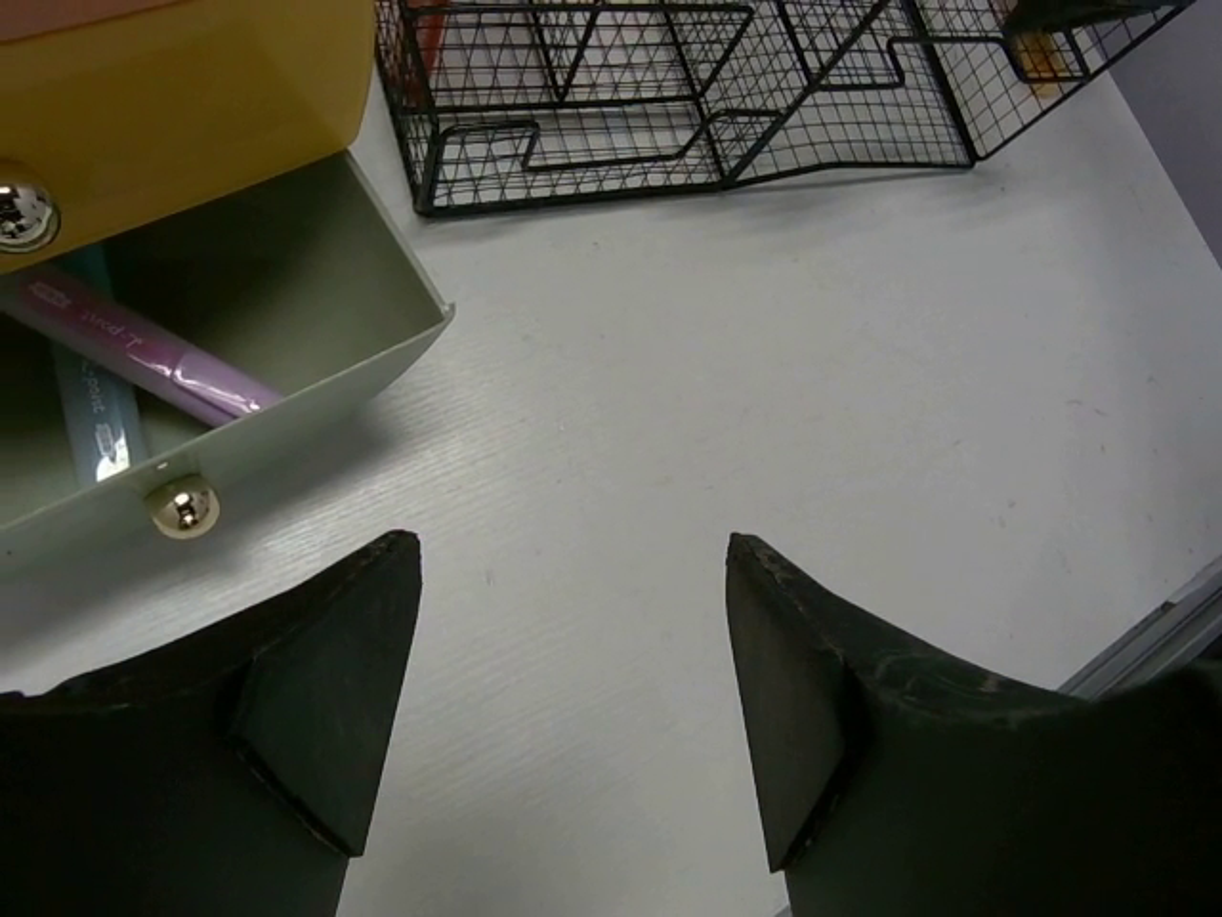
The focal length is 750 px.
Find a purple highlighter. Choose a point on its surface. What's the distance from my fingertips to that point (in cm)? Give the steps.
Where the fingertips would meet: at (569, 550), depth ~ 14.9 cm
Purple highlighter: at (44, 297), depth ~ 25.9 cm
Forward = object depth - fingertip depth = 25.9 - 14.9 = 11.0 cm
Right of the fingertips ~ -18.8 cm
Down from the fingertips ~ -7.6 cm
Total distance = sqrt(forward**2 + right**2 + down**2) = sqrt(11.0**2 + (-18.8)**2 + (-7.6)**2) = 23.1 cm
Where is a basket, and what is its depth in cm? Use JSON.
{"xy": [537, 104], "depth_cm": 40.7}
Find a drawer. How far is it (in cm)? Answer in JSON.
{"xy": [291, 276], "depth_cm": 30.2}
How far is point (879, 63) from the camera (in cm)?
51.8
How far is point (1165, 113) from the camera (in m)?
0.624
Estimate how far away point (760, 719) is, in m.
0.117
